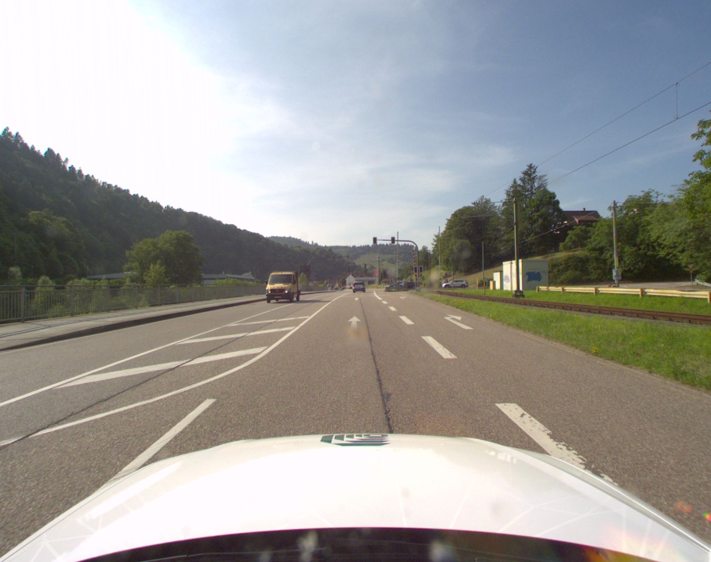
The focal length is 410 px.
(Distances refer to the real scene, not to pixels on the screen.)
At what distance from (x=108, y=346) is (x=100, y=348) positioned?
236 mm

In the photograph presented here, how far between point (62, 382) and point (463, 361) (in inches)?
254

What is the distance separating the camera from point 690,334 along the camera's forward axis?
6957 mm

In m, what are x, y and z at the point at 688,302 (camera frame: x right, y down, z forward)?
(13.70, 0.87, 17.22)

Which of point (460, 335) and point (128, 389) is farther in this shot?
point (460, 335)

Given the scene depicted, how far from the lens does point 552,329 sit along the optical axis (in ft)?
31.8

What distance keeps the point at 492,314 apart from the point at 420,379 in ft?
27.9

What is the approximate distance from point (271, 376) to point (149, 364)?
2579mm

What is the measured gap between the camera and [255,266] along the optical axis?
1785 inches

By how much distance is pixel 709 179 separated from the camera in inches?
888

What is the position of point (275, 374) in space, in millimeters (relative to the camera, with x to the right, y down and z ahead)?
(-1297, 1479, 6594)

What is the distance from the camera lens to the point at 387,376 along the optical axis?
20.6ft

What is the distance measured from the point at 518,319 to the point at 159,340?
9686 mm

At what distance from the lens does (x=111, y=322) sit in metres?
13.6

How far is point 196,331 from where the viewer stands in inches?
482

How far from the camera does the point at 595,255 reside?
239 ft

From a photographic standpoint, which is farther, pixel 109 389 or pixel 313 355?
pixel 313 355

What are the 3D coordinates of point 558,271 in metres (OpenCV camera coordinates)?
(35.91, -1.66, 73.42)

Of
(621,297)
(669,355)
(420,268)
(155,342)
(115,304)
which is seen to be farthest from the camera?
(420,268)

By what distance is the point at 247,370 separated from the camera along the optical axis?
6.95 meters

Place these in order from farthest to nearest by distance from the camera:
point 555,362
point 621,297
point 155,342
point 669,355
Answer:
point 621,297 → point 155,342 → point 555,362 → point 669,355

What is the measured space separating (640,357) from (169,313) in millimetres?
16508

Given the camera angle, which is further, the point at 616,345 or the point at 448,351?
the point at 448,351
